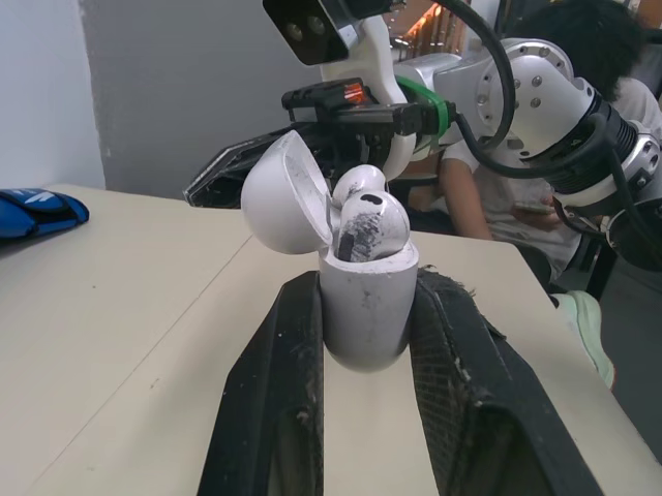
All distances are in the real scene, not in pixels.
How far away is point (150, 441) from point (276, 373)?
24.6cm

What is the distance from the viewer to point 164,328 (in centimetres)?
36.1

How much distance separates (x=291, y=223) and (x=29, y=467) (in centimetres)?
26.1

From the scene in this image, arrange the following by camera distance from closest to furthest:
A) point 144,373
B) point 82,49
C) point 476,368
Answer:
point 476,368 → point 144,373 → point 82,49

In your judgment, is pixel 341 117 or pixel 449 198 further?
pixel 449 198

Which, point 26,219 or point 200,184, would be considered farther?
point 26,219

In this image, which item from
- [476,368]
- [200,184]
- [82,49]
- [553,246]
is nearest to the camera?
[476,368]

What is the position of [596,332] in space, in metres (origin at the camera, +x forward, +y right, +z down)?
(0.853, 0.560, 0.183)

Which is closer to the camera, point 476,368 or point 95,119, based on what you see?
point 476,368

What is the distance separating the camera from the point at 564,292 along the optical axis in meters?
0.93

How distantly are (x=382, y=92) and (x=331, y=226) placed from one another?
0.443 feet

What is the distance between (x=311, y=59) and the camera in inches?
7.91

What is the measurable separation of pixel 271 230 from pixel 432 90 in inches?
7.18

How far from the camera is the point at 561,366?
0.36 meters

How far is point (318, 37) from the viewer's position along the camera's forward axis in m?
0.19

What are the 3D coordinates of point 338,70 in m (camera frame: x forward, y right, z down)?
(0.208, 0.003, -0.090)

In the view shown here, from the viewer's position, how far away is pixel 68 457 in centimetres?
24.3

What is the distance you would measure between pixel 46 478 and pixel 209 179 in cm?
21.0

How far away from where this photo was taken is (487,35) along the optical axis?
19.8 cm

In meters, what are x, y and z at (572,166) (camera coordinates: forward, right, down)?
(0.250, 0.149, -0.049)

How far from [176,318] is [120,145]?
526 millimetres

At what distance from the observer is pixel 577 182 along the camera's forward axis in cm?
25.9

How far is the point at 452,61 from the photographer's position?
0.24 metres
